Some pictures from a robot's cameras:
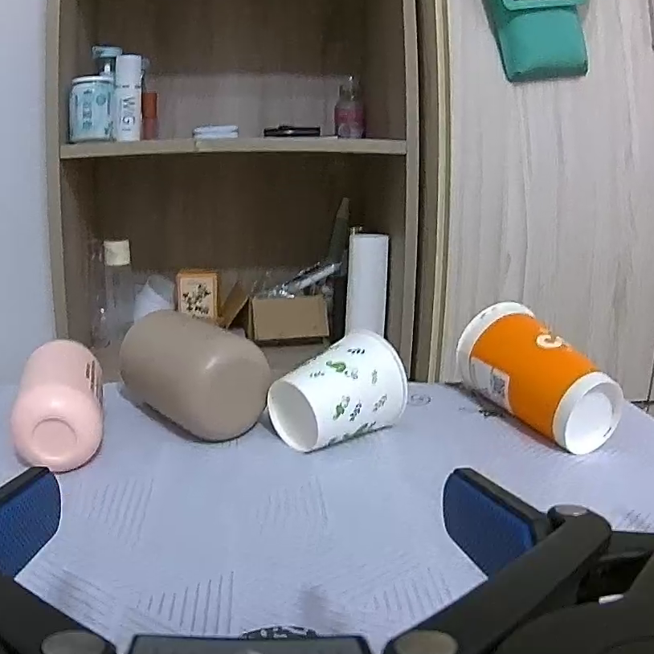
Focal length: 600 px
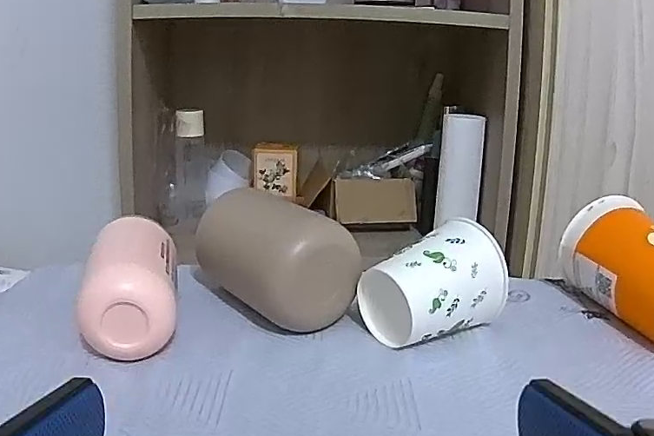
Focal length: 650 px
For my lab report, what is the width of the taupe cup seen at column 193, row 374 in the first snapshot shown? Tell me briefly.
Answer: Maybe 0.076 metres.
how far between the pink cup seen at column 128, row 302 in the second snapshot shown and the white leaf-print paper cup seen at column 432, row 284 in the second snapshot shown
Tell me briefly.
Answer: That's roughly 0.176 metres.
